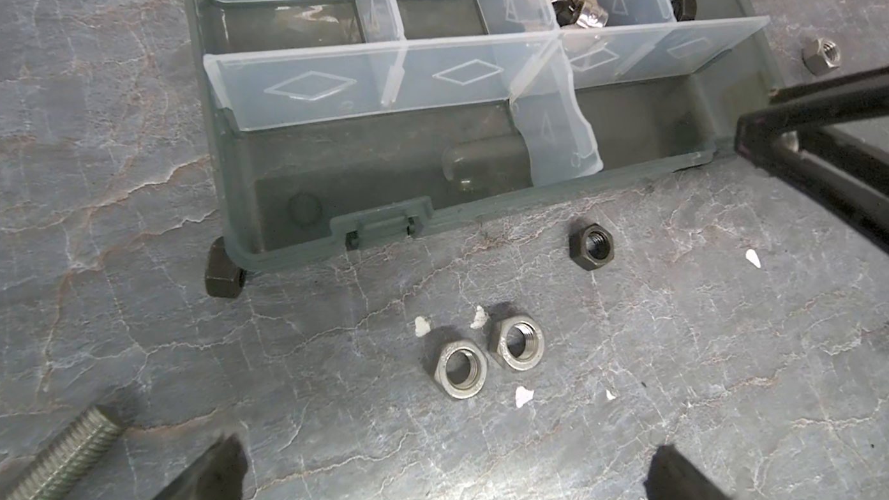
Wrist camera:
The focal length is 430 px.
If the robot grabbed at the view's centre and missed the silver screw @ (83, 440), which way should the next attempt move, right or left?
Left.
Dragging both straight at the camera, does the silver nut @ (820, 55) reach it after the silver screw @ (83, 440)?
Yes.
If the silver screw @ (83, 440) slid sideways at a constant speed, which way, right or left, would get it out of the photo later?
Right.
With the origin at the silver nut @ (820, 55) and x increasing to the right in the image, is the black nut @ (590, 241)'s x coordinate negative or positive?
Negative.
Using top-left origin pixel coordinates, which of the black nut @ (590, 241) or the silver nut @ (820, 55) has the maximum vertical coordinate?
The black nut.
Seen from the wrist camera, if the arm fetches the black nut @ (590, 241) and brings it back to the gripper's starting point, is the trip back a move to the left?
Yes.
